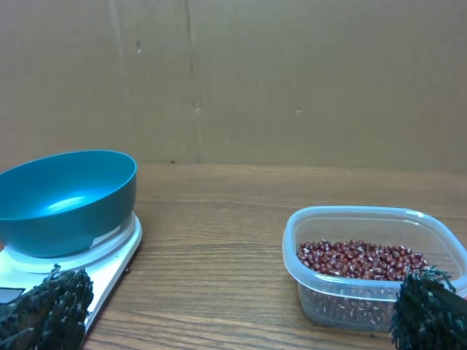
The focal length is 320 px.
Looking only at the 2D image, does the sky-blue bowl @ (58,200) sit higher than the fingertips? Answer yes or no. yes
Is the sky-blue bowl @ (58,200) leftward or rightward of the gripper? left
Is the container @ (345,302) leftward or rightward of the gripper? right
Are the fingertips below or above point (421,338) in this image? above
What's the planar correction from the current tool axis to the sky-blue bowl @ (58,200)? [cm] left 25.4 cm, then down 13.7 cm
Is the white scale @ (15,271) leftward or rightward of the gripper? left
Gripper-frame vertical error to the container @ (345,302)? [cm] down 12.9 cm
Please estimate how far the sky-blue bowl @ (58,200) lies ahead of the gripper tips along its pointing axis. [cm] around 29.4 cm
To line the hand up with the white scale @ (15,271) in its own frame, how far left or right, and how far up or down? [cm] left 25.0 cm, then down 16.4 cm
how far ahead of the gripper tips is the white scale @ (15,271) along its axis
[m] around 0.188 m
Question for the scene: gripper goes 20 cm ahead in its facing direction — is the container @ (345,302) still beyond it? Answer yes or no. no
